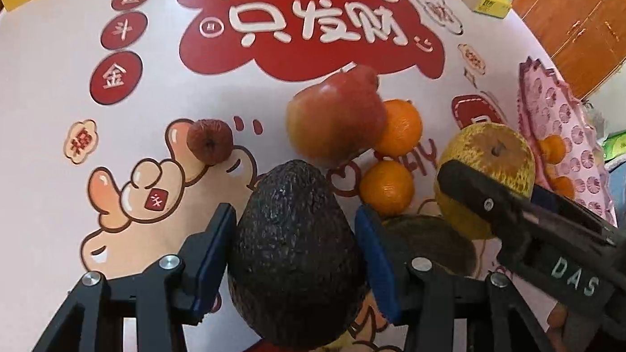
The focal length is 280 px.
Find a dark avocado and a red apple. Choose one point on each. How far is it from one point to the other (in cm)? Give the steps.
Dark avocado: pixel (297, 266), depth: about 8.2 cm
Red apple: pixel (337, 118), depth: about 16.0 cm
Gap across the image: about 5.9 cm
Depth gap = 16.0 - 8.2 = 7.8 cm
Total distance = sqrt(gap across the image^2 + depth gap^2) = sqrt(5.9^2 + 7.8^2) = 9.8 cm
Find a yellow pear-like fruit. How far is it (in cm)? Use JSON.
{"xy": [491, 149], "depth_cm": 12.3}
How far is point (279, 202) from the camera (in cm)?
9.7
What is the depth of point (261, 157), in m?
0.20
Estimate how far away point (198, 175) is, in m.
0.18
